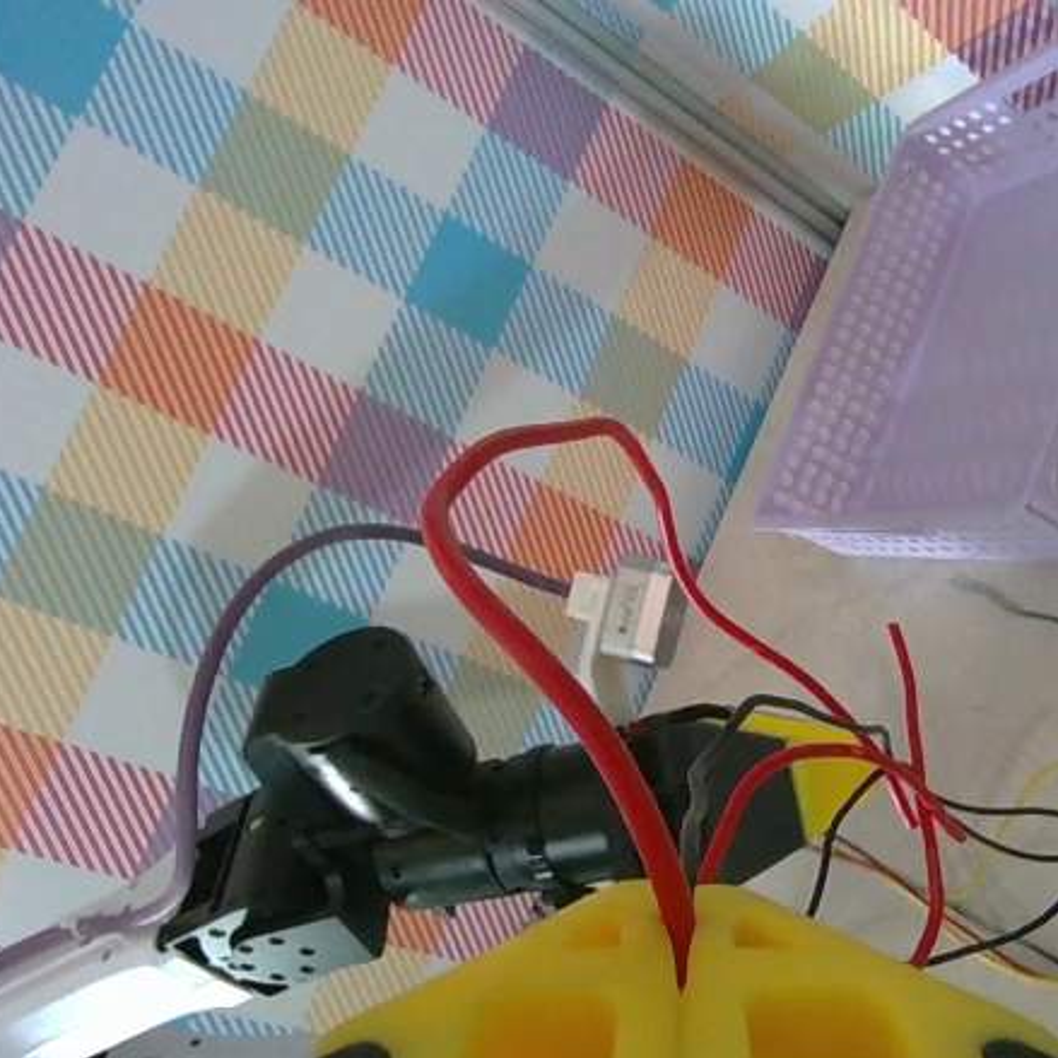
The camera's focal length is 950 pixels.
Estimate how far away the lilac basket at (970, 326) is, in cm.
62.7
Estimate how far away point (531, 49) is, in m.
0.84
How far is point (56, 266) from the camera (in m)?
0.70
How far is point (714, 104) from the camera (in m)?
0.89
